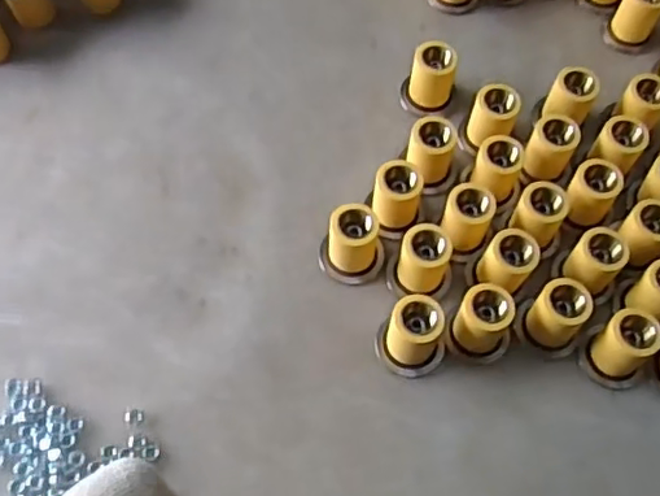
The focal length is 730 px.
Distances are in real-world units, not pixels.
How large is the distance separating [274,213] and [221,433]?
0.357 feet

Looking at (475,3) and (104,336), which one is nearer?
(104,336)

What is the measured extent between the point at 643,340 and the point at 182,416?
20.0cm

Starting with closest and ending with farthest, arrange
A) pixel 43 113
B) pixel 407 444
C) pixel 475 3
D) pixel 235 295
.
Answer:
1. pixel 407 444
2. pixel 235 295
3. pixel 43 113
4. pixel 475 3

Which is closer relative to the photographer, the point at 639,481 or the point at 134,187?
the point at 639,481

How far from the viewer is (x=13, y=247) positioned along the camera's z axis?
349 mm

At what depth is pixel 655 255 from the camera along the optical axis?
1.067 feet

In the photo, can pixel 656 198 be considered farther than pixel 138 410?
Yes

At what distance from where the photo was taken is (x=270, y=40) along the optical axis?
407 mm

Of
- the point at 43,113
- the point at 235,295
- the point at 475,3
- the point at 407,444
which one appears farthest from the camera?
the point at 475,3

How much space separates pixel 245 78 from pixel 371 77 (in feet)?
0.224

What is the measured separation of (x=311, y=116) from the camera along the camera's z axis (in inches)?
15.07

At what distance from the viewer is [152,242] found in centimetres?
35.3

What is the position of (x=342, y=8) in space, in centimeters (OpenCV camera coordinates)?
(0.7, -13.7, 41.7)

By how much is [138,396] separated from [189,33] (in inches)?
8.19

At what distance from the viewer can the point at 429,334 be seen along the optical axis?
0.302 metres

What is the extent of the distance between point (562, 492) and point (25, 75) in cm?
34.0

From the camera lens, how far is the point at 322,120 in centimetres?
38.1

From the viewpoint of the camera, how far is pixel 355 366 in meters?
0.320

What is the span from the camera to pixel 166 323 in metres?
0.332

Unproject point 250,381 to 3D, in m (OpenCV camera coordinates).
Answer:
(-0.034, 0.058, 0.319)

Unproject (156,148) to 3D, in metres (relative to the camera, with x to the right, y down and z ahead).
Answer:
(-0.089, -0.051, 0.378)

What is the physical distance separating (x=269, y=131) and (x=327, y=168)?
0.037m
